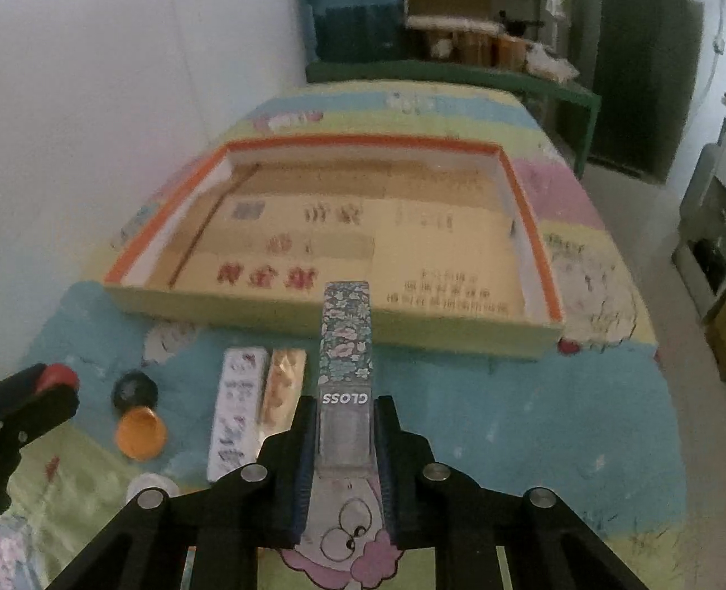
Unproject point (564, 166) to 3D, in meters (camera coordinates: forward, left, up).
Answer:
(0.354, -0.251, 0.163)

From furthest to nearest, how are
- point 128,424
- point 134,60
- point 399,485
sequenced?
point 134,60 → point 128,424 → point 399,485

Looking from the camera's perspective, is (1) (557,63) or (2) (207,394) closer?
(2) (207,394)

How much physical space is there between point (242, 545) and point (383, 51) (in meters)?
0.998

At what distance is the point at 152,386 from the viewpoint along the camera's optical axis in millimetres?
171

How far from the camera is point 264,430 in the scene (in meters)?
0.146

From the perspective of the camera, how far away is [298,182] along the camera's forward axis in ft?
1.044

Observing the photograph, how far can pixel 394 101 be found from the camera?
514 mm

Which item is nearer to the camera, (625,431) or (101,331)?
(625,431)

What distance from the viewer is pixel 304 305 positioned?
0.577 ft

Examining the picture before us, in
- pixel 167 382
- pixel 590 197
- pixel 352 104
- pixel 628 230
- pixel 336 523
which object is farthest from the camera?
pixel 590 197

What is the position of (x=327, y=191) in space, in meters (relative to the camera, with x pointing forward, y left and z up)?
(0.303, 0.032, 0.095)

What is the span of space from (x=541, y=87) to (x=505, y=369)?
877 mm

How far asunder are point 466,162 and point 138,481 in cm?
37.1

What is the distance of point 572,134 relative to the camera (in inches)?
63.69

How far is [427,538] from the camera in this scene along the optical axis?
57 millimetres

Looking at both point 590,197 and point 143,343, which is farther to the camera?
point 590,197

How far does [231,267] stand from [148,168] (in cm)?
24.0

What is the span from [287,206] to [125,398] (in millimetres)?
196

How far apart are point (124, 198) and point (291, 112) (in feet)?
1.017

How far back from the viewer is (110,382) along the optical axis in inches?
6.98

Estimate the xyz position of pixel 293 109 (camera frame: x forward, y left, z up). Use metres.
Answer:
(0.518, 0.115, 0.318)

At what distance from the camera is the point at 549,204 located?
0.292m
